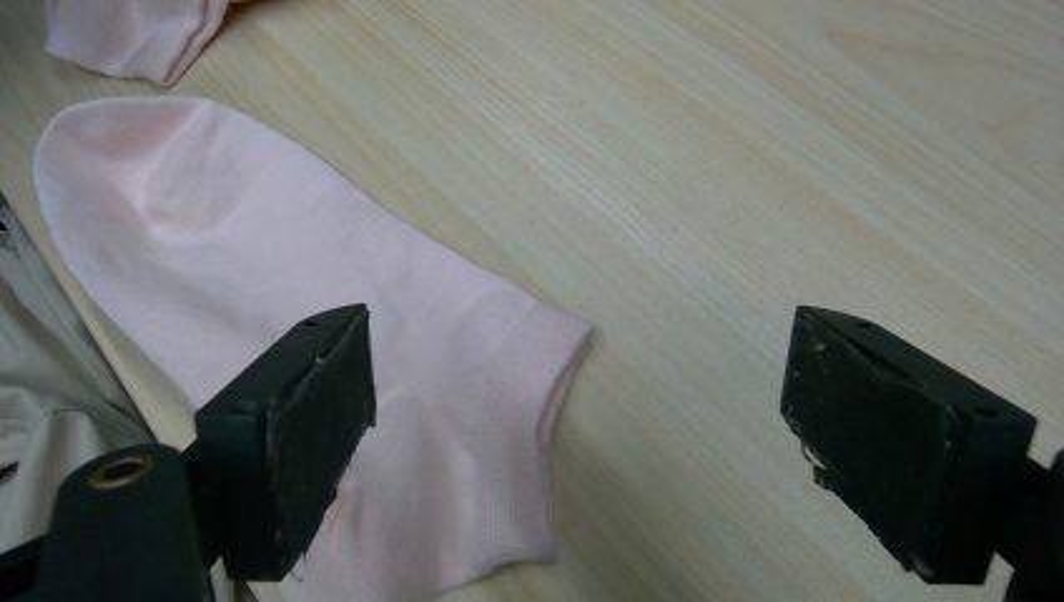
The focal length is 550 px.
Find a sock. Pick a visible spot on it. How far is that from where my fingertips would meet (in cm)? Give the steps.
Where the fingertips would meet: pixel (574, 332), depth ≈ 11.2 cm
Sock: pixel (141, 38), depth ≈ 20.1 cm
Ahead = object depth − fingertip depth = 20.1 − 11.2 = 8.9 cm
Right of the fingertips ≈ -15.3 cm
Down from the fingertips ≈ -10.4 cm
Distance = √(ahead² + right² + down²) = √(8.9² + (-15.3)² + (-10.4)²) = 20.5 cm
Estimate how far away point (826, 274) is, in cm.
15.4
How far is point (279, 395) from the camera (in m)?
0.067
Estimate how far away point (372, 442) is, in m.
0.145
